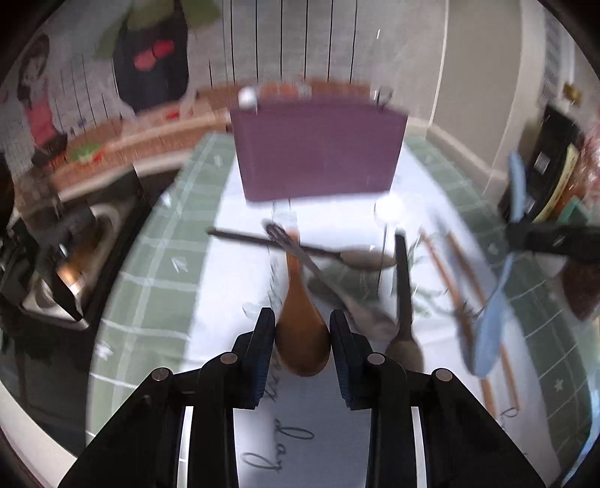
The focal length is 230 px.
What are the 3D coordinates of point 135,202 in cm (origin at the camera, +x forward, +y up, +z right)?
(24.6, 6.9, -22.2)

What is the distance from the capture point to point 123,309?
14.8cm

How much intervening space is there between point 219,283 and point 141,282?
75 millimetres

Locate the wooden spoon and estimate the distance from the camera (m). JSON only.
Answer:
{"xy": [302, 338], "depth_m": 0.114}

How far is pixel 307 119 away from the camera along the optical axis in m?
0.189

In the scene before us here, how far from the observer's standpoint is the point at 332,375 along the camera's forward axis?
139 millimetres

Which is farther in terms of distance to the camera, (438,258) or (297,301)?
(438,258)

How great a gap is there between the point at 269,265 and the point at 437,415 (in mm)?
173

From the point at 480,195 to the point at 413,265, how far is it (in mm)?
199

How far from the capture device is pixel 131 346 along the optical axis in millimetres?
130

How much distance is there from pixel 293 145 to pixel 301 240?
94mm

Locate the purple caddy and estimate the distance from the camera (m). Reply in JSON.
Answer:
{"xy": [319, 150], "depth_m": 0.216}

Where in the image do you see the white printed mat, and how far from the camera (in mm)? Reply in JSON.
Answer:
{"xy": [233, 285], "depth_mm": 187}

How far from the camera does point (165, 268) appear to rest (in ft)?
0.613

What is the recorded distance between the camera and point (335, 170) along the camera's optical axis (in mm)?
236

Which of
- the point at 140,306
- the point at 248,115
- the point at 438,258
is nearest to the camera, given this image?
the point at 140,306

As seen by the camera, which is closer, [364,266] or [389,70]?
[364,266]

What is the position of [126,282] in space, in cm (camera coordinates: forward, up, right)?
(16.4, -2.6, -15.8)

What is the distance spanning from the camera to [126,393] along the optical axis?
0.102m

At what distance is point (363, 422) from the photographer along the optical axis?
11.6 cm
